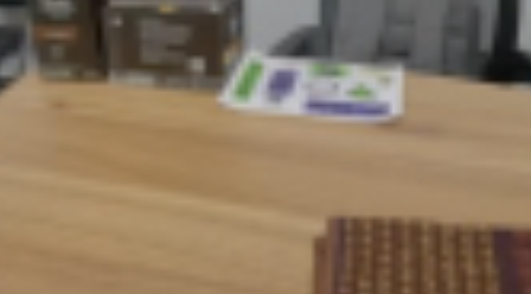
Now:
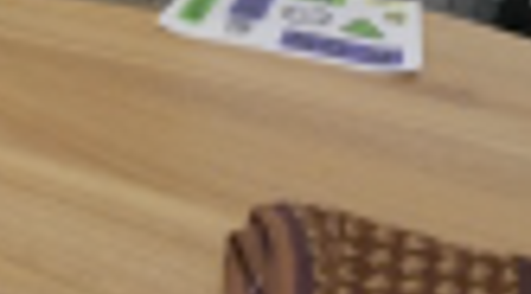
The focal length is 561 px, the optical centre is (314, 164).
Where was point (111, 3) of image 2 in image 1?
[183, 89]
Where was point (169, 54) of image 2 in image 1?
[230, 122]
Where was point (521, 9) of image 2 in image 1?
[507, 56]
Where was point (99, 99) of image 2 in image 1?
[189, 154]
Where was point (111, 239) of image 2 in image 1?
[212, 231]
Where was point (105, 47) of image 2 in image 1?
[186, 121]
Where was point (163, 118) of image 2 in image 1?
[233, 162]
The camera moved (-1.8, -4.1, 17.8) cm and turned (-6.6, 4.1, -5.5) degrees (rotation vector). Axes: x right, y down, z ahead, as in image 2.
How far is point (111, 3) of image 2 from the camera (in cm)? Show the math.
In image 1: (183, 89)
Lens distortion: too large to triangulate
Estimated depth ≈ 40.9 cm
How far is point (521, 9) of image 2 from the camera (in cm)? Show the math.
In image 1: (507, 56)
Lens distortion: too large to triangulate
Estimated depth ≈ 95.0 cm
